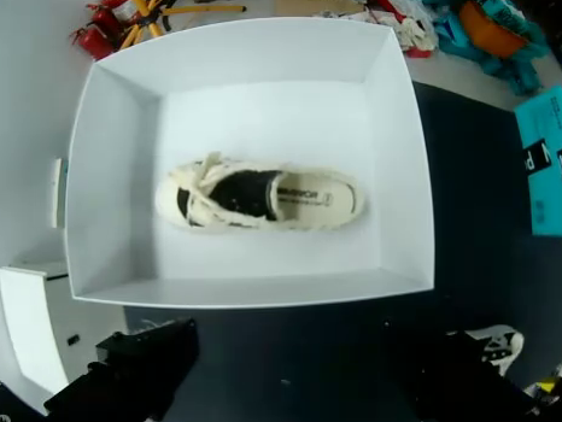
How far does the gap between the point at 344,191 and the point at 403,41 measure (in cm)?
141.6

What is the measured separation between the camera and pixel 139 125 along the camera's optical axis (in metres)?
0.36

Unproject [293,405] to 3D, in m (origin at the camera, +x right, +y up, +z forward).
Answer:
(0.018, -0.308, 0.319)

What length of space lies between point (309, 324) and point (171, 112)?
15.19 inches

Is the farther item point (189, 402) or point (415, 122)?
point (189, 402)

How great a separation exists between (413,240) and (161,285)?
30.6 cm

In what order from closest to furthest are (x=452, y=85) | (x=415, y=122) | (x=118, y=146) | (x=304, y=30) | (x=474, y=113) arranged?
(x=415, y=122), (x=304, y=30), (x=118, y=146), (x=474, y=113), (x=452, y=85)

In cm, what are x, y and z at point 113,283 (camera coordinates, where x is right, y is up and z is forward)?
(-23.0, -9.4, 28.4)

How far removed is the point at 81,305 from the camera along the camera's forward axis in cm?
96.1

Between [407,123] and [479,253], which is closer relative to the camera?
[407,123]

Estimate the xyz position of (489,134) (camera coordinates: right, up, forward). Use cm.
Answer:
(39.6, 16.0, 35.4)

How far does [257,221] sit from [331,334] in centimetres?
20.7

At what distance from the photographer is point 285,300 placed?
0.21 meters

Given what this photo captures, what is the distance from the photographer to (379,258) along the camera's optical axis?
0.34 m

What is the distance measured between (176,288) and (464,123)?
0.53 metres

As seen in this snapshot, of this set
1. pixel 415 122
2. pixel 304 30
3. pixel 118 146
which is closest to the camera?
pixel 415 122

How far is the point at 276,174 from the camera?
28.1 centimetres

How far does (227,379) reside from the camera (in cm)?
32.5

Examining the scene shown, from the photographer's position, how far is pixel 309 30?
0.794 feet

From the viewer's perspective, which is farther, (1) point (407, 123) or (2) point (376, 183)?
(2) point (376, 183)

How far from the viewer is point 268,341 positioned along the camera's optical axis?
1.084 feet

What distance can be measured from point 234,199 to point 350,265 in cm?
17.9

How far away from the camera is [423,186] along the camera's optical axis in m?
0.21
